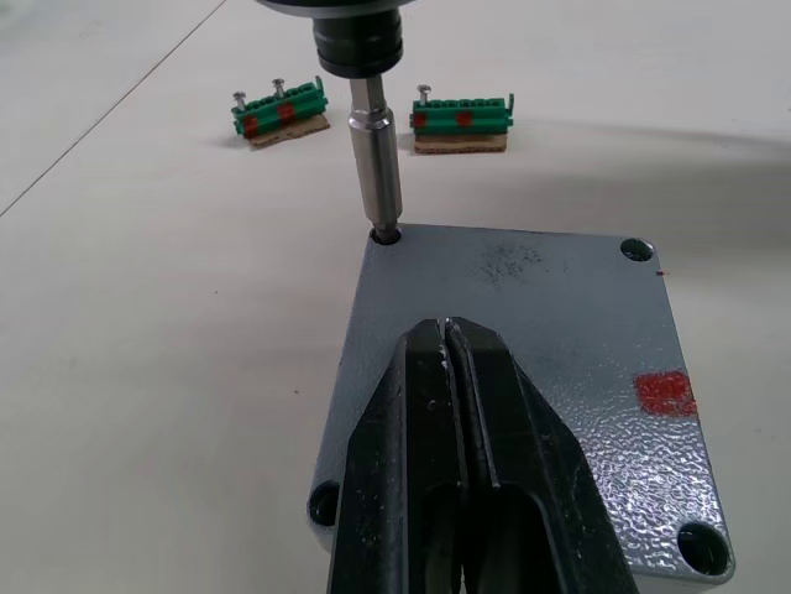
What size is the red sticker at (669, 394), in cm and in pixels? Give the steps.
Physical size ≈ 1.1 cm
Opposite edges: (638, 398), (691, 392)
Size in the image = √((691 − 638)² + (398 − 392)²) = 53 px
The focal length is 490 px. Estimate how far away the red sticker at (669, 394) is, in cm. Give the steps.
Depth = focal length × physical size ÷ size in the image = 490 × 1.1 ÷ 53 = 10.2 cm
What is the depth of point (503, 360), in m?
0.083
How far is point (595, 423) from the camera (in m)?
0.093
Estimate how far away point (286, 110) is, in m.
0.244
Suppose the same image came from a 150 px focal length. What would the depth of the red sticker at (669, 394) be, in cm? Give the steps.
Depth = focal length × physical size ÷ size in the image = 150 × 1.1 ÷ 53 = 3.1 cm
